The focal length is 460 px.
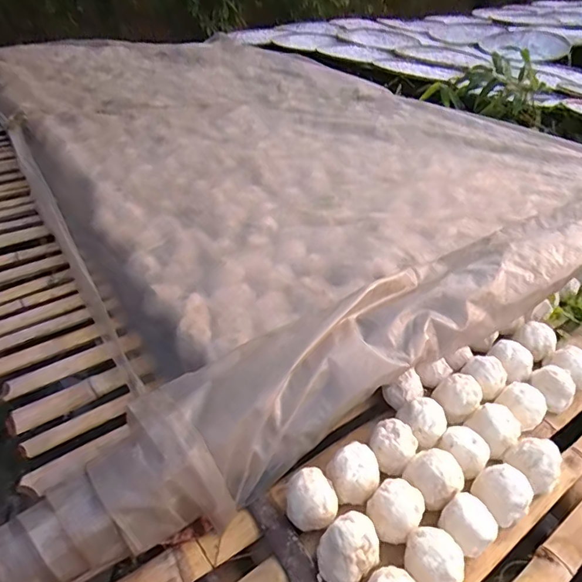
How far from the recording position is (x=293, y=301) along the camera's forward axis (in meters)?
0.898

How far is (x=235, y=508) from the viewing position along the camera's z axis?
0.612 metres

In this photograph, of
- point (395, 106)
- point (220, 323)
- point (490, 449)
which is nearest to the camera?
point (490, 449)

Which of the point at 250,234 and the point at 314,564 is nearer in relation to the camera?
the point at 314,564

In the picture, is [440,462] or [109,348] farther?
[109,348]

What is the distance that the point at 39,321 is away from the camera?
0.872 metres

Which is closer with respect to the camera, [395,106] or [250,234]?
[250,234]

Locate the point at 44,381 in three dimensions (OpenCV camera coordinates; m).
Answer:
(-0.412, 0.151, 0.776)

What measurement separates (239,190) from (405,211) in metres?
0.451

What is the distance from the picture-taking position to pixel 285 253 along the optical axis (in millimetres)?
1025

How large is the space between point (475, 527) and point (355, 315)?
34.6 centimetres

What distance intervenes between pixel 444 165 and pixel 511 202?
273mm

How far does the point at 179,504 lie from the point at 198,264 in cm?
50.7

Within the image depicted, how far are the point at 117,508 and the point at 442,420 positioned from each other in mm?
461

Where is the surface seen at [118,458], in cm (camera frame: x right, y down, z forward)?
(-20.7, 20.2, 55.8)

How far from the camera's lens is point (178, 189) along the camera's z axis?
4.005 feet

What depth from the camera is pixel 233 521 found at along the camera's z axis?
1.998 feet

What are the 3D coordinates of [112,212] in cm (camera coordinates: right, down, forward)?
(-42.8, -18.9, 110.9)

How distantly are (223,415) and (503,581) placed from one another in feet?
1.384

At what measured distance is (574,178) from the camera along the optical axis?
4.707ft

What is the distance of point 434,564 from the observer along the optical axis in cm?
54.1

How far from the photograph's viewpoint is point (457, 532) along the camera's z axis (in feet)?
1.920

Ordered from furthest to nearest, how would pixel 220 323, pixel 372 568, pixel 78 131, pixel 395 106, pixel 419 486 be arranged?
pixel 395 106 > pixel 78 131 > pixel 220 323 > pixel 419 486 > pixel 372 568
